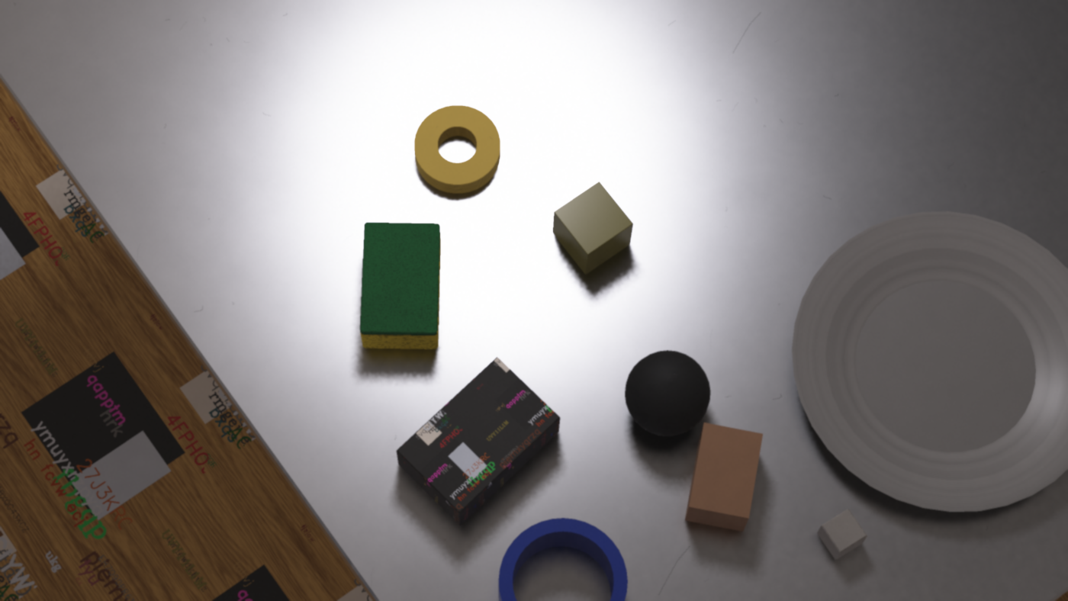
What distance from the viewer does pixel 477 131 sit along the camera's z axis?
6.016ft

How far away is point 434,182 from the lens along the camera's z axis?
1827 mm

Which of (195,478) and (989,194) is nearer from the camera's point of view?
(989,194)

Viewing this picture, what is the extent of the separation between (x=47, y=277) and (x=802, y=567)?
1120 millimetres

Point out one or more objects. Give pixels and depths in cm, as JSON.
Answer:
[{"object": "sponge", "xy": [400, 285], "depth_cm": 176.5}, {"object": "box", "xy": [478, 441], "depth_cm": 172.2}]

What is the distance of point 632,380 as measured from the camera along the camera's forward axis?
173.1 centimetres

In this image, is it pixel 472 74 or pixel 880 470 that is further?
pixel 472 74

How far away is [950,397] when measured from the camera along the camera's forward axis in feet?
5.84

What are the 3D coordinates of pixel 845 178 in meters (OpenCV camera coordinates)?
(0.256, -0.100, 1.846)

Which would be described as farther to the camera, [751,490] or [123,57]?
[123,57]

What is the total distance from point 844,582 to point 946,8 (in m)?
0.51

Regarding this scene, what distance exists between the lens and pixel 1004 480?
174.4 centimetres

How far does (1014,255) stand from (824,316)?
0.539ft

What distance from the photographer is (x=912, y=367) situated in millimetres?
1787

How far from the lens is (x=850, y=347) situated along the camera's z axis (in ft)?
5.87

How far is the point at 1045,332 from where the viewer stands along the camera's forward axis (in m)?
1.79

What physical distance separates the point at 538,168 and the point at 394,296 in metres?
0.17

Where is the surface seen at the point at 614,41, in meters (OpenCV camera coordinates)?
(0.068, -0.218, 1.885)
